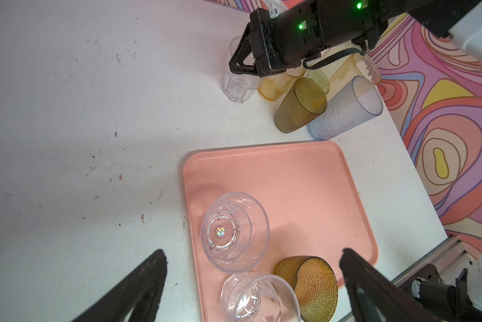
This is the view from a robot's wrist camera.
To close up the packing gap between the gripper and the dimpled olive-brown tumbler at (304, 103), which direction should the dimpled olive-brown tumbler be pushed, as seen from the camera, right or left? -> Left
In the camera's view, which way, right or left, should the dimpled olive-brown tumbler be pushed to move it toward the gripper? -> Left
